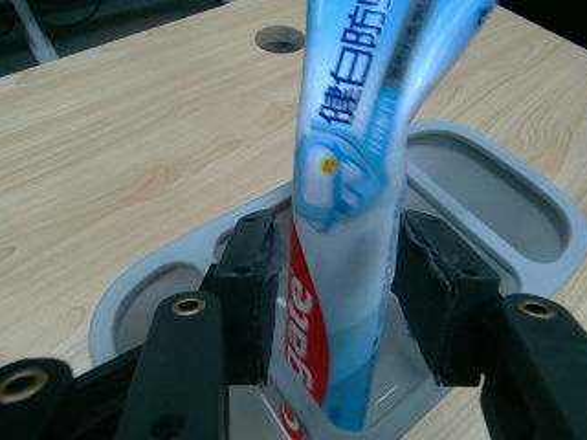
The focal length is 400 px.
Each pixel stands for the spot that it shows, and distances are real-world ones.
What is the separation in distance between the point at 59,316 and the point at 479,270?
0.223 meters

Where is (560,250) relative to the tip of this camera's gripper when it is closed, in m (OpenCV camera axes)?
(0.076, 0.002, 0.014)

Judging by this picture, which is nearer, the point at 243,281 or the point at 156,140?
the point at 243,281

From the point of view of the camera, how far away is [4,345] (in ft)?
0.686

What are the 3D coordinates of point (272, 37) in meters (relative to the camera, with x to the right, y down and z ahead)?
(-0.020, -0.178, 0.387)

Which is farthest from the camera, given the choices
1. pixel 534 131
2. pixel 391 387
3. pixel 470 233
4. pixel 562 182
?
pixel 534 131

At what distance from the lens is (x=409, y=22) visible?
97 millimetres

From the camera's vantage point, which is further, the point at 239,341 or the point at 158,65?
the point at 158,65

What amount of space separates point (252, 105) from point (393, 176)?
10.12 inches

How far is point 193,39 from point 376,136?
0.336 meters

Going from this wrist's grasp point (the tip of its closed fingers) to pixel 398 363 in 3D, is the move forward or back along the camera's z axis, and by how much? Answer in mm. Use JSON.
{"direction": "forward", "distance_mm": 94}

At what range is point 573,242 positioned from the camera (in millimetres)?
124

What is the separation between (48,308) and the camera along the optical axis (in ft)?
0.728

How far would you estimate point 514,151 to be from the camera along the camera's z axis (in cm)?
31.0

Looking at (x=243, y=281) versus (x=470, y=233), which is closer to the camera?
(x=243, y=281)

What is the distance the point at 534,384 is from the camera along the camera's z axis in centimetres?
5.4

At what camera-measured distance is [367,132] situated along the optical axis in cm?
10.1

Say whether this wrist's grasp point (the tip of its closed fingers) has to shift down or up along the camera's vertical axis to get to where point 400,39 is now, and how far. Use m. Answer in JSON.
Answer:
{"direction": "up", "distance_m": 0.052}

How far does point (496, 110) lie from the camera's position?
0.338 metres

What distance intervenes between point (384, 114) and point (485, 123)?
0.885ft

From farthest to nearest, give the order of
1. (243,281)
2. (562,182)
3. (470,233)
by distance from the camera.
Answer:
(562,182) → (470,233) → (243,281)

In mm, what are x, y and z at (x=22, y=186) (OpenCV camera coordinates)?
(-182, -23, 269)

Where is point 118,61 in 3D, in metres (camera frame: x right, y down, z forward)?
(-0.155, -0.140, 0.352)

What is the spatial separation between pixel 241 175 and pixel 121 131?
10.2cm

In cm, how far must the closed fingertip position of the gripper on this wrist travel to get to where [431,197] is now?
4.4

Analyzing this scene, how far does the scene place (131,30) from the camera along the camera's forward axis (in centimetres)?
149.6

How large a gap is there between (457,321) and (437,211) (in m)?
0.069
